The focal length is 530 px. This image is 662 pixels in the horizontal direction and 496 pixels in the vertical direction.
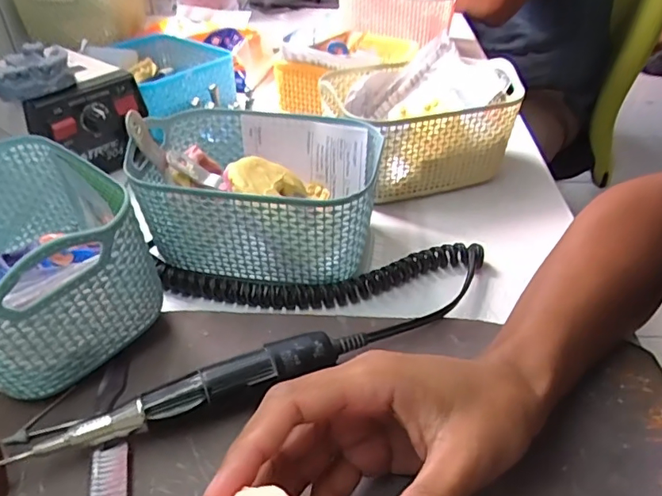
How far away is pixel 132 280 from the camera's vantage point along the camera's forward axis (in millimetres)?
300

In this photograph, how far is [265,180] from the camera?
1.226 ft

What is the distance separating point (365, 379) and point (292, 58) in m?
0.428

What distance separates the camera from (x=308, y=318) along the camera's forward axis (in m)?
0.353

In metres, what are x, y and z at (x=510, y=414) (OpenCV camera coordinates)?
(0.077, 0.071, 0.222)

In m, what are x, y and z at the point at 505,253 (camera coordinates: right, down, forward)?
(0.137, 0.005, 0.411)

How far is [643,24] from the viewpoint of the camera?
3.307ft

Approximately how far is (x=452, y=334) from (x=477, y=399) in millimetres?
124

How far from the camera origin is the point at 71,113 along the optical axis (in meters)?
0.457

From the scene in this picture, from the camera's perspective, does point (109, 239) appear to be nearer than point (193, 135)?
Yes

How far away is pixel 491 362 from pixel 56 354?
0.223 metres

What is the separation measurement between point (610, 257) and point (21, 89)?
1.465ft

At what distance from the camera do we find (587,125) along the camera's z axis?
1157 mm

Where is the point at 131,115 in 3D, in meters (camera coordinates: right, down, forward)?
(-0.133, -0.088, 0.362)

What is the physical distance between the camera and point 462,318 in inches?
13.62

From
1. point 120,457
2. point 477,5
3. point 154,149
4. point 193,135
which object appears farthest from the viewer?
point 477,5

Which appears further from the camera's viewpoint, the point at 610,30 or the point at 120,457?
the point at 610,30

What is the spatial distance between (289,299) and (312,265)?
29mm

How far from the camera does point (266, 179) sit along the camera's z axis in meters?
0.376

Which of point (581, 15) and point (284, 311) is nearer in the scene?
point (284, 311)

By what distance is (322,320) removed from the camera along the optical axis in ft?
1.156

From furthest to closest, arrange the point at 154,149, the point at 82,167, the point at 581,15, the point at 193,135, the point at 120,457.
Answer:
1. the point at 581,15
2. the point at 193,135
3. the point at 154,149
4. the point at 82,167
5. the point at 120,457

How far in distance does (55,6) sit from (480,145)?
475mm
